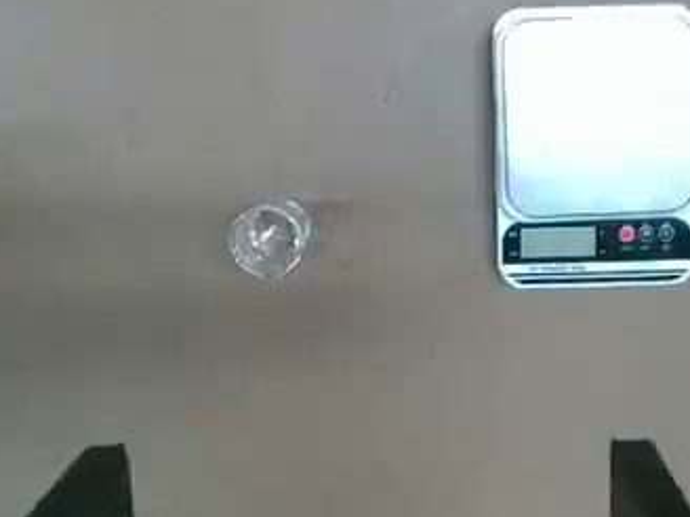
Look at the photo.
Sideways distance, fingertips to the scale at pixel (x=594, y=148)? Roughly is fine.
Right by 13 centimeters
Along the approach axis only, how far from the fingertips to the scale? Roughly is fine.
42 centimeters
